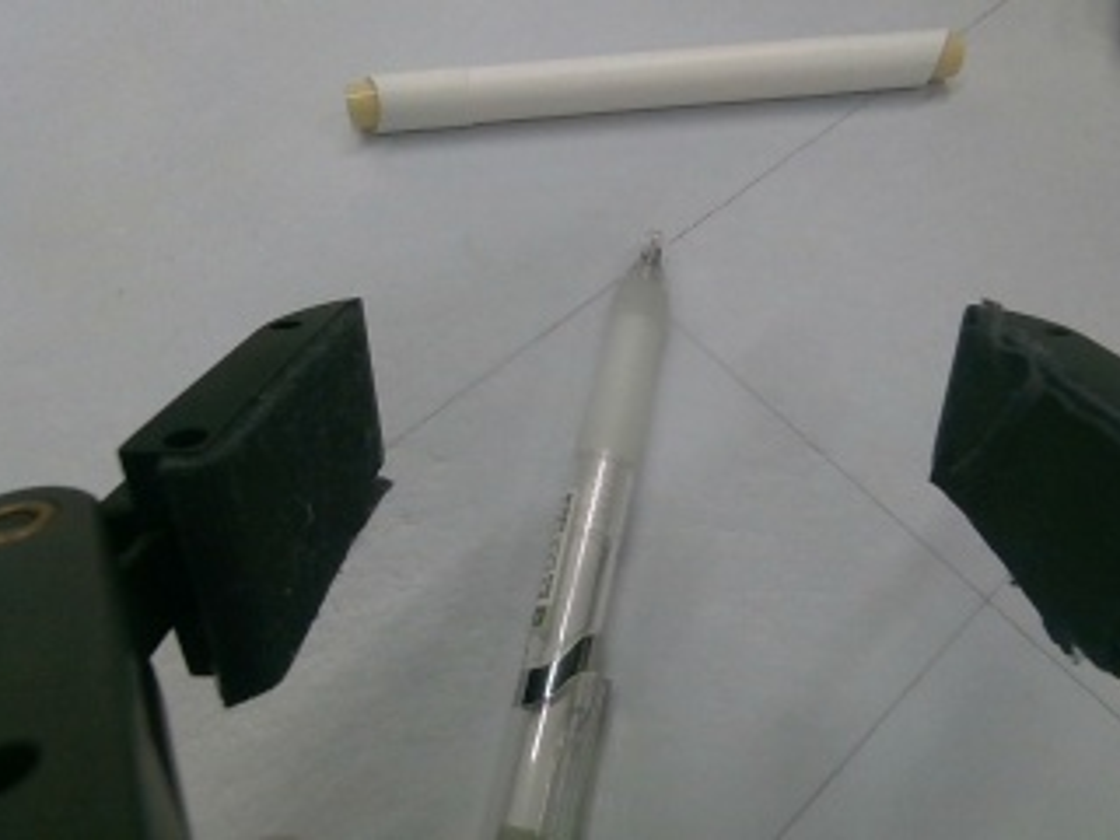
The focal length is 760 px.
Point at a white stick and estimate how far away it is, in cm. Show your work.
Position in the image: (656, 82)
Edges: (348, 107), (965, 55)
Size in the image = √((965 − 348)² + (107 − 55)²) = 619 px
Actual size ≈ 14.6 cm
Depth = focal length × actual size / size in the image = 760 × 14.6 / 619 = 17.9 cm
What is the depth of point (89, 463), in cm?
14.2
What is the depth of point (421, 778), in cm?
11.7
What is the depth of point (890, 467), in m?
0.141
